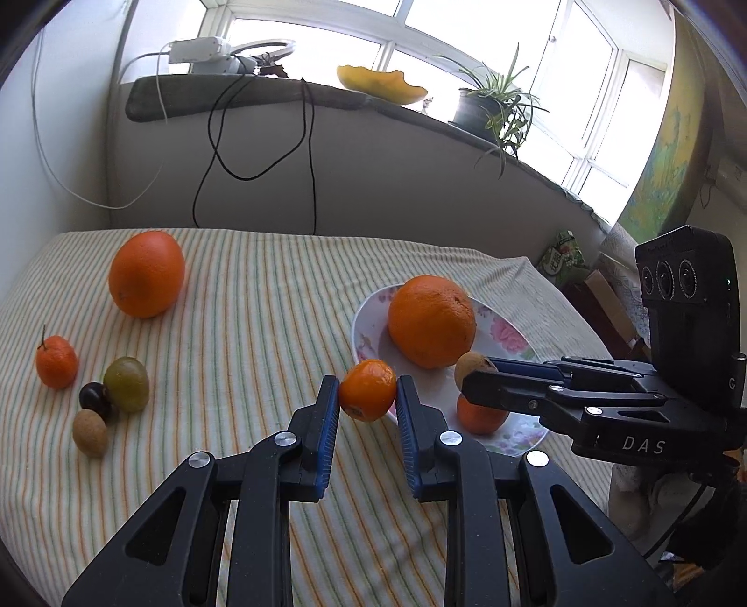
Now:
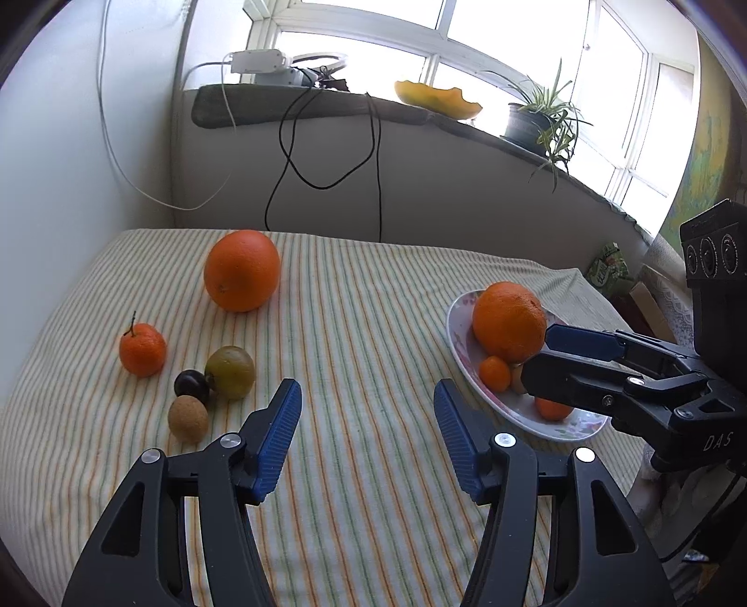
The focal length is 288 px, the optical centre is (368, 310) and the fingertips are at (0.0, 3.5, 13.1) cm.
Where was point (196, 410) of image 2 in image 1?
[94, 425]
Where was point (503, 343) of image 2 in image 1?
[419, 345]
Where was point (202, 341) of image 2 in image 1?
[109, 350]
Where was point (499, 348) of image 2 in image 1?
[415, 351]
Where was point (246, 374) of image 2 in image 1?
[139, 386]
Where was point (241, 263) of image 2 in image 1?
[140, 268]
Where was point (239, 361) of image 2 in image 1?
[132, 373]
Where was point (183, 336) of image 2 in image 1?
[93, 346]
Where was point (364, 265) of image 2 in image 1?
[280, 260]
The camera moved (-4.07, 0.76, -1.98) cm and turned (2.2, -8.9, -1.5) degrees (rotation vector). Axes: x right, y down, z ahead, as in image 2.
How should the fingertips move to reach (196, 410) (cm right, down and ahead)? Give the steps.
Match in image 1: (94, 425)
Lens distortion: too large to triangulate
Depth ≈ 13.1 cm
Right of the camera ≈ -9.4 cm
Down from the camera ≈ 5.5 cm
Offset = (right, down, depth) - fingertips = (-9.4, 5.5, 13.1) - (0.0, 3.5, 13.1) = (-9.4, 2.0, 0.0) cm
Between the fingers? no
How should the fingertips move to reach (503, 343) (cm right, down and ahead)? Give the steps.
Match in image 1: (419, 345)
Lens distortion: too large to triangulate
Depth ≈ 20.5 cm
Right of the camera ≈ 10.5 cm
Down from the camera ≈ 2.5 cm
Offset = (right, down, depth) - fingertips = (10.5, 2.5, 20.5) - (0.0, 3.5, 13.1) = (10.5, -1.0, 7.4) cm
Between the fingers? no
